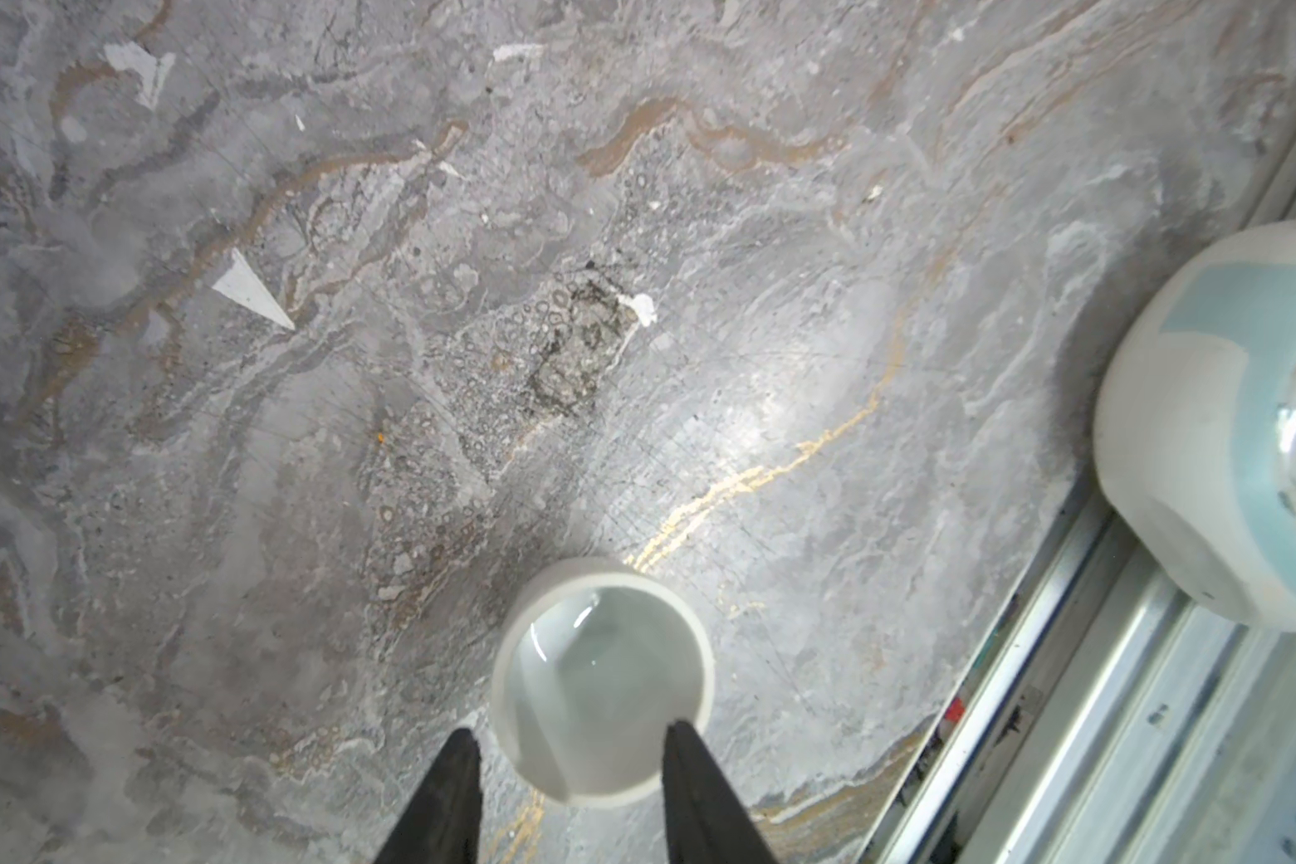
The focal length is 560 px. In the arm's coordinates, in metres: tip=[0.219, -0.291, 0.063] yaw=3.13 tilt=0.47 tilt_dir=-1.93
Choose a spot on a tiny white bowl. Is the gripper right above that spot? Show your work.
Tiny white bowl: at (599, 692)
Going straight down, the gripper lands at: (530, 645)
Offset right in the image ≈ 0.016 m
Offset up in the image ≈ -0.009 m
Image right, in the arm's axes = (cos(yaw), sin(yaw)) = (cos(3.13), sin(3.13)) = (-1.000, 0.012)
Image up, in the arm's axes = (-sin(yaw), cos(yaw)) = (-0.012, -1.000)
Move = offset right × image right + offset up × image up = 0.016 × (-1.000, 0.012) + (-0.009) × (-0.012, -1.000) = (-0.016, 0.009) m
New position = tip + move = (0.219, -0.291) + (-0.016, 0.009) = (0.203, -0.282) m
Length of the move = √((-0.016)² + 0.009²) = 0.018 m
Lined up (within 0.02 m)? 0.018 < 0.02, so yes
